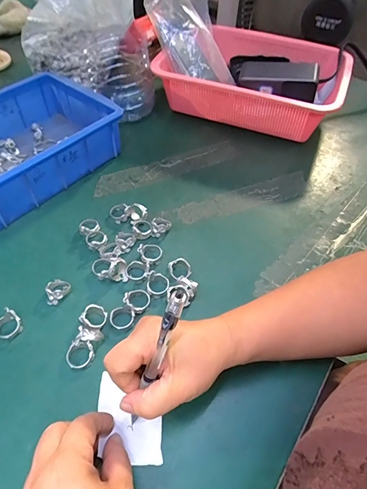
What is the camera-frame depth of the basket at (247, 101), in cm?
59.4
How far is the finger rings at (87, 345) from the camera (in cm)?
32.5
